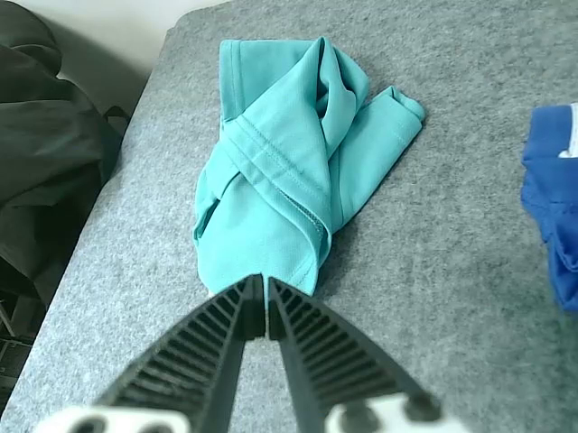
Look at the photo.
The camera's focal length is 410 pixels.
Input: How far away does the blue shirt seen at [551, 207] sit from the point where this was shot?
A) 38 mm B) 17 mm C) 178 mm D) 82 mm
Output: C
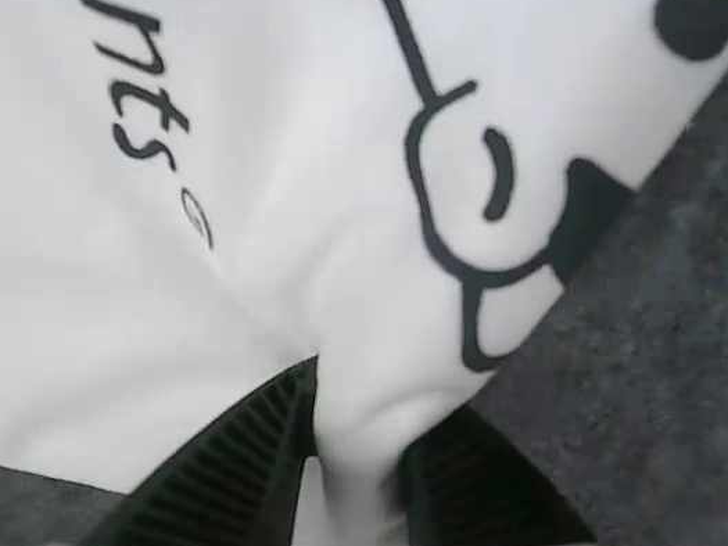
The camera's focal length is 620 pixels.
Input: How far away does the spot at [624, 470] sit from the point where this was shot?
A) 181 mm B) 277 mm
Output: A
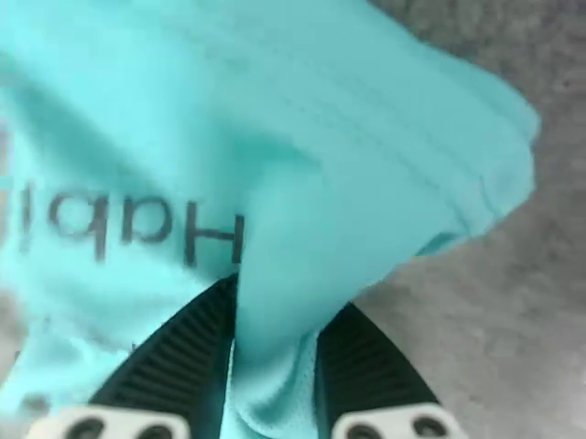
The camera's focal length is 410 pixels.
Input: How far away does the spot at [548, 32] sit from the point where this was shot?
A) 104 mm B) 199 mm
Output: A
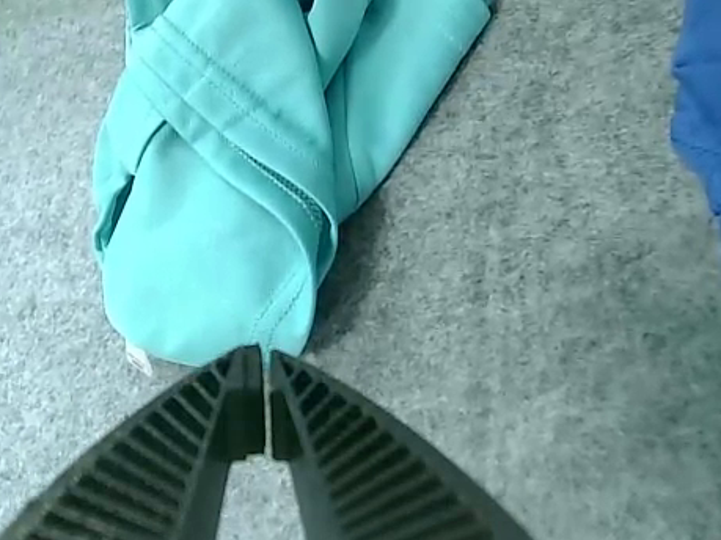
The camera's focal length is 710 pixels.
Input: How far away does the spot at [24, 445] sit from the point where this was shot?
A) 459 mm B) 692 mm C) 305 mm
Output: C
